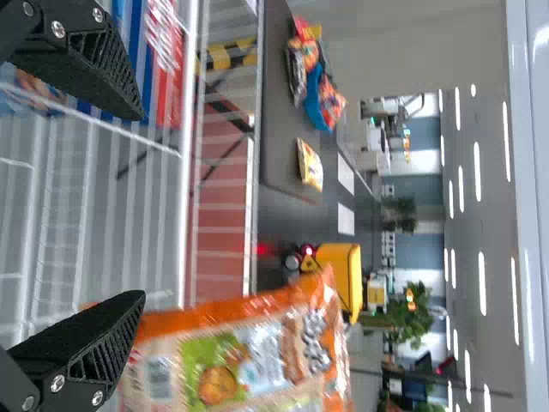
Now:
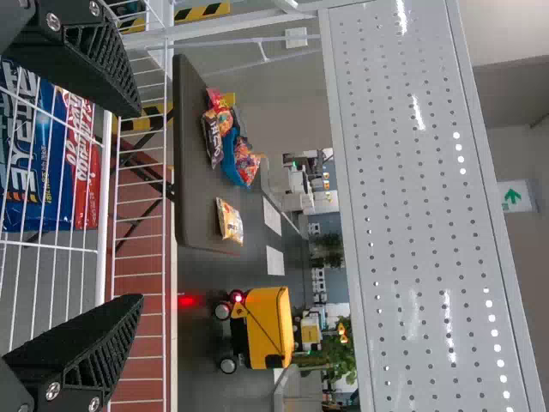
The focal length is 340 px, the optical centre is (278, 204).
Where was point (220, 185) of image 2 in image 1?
[302, 127]
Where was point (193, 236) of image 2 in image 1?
[273, 176]
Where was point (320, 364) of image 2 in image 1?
[384, 326]
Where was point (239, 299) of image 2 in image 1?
[310, 253]
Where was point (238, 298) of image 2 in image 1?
[309, 251]
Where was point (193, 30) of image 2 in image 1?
out of view
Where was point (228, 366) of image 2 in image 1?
hidden
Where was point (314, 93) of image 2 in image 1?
[415, 20]
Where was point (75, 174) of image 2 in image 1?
[158, 62]
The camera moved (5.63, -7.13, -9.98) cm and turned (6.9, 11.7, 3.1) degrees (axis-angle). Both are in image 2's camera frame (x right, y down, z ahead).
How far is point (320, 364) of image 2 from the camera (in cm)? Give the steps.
Same point in image 1: (384, 326)
Lens distortion: small
Corrected for the turn = (384, 326) rotated by (-6.9, -11.7, -3.1) degrees = (322, 364)
Shift in x = 322 - 320 = 2 px, too small to triangulate
Depth by eye: about 734.2 cm
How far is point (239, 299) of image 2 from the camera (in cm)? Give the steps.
Same point in image 1: (310, 253)
Lens distortion: small
Corrected for the turn = (310, 253) rotated by (-6.9, -11.7, -3.1) degrees = (244, 296)
Shift in x = 244 - 239 = 5 px, too small to triangulate
Depth by eye: about 341.3 cm
